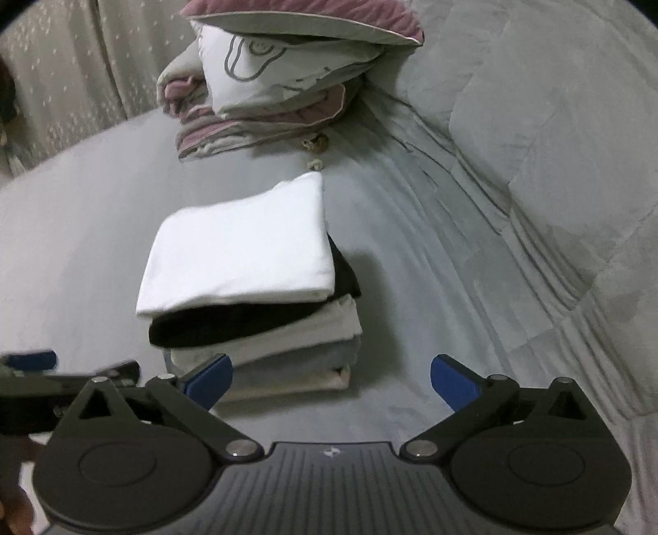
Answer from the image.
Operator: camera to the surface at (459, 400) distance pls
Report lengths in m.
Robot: 0.099
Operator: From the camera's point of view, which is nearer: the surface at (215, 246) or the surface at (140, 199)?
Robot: surface at (215, 246)
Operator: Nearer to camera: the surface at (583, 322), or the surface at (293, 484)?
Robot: surface at (293, 484)
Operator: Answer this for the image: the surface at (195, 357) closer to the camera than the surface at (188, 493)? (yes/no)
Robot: no
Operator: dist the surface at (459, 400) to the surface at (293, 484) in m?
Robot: 0.076
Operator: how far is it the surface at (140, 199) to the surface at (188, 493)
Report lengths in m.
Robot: 0.625
